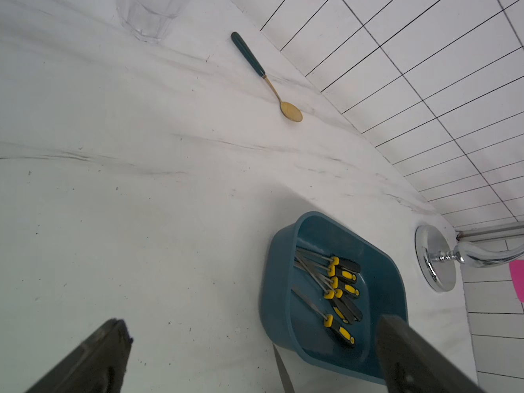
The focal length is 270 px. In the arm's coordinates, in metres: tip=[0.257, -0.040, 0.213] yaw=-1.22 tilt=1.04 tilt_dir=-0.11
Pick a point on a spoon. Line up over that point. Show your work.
Spoon: pixel (291, 111)
Going straight down, the gripper lands at: (111, 311)
Offset right in the picture ≈ 0.249 m
Offset up in the picture ≈ 0.308 m
Picture right, in the arm's axes = (cos(yaw), sin(yaw)) = (cos(-1.22), sin(-1.22)) = (0.344, -0.939)
Picture up, in the arm's axes = (-sin(yaw), cos(yaw)) = (0.939, 0.344)
Move = offset right × picture right + offset up × picture up = 0.249 × (0.344, -0.939) + 0.308 × (0.939, 0.344) = (0.375, -0.128) m
Target = tip + move = (0.257, -0.040) + (0.375, -0.128) = (0.632, -0.168) m
Length of the move = √(0.375² + (-0.128)²) = 0.396 m
Lined up already (within 0.02 m)? 0.396 ≥ 0.02, so no
